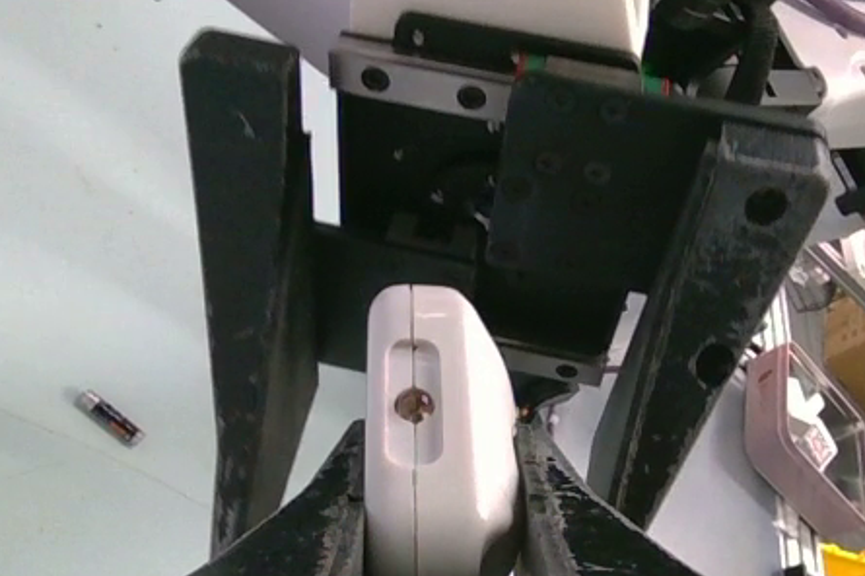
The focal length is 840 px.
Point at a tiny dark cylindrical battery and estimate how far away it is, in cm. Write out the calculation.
Position in the image: (90, 401)
Endpoints: (80, 394), (137, 441)
Apparent span = sqrt((137 - 80)**2 + (441 - 394)**2) = 74 px
Physical span ~ 4.3 cm
Depth = focal length * physical span / apparent span = 840 * 4.3 / 74 = 48.8 cm
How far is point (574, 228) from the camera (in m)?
0.18
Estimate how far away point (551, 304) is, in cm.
20.5
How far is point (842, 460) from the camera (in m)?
1.08
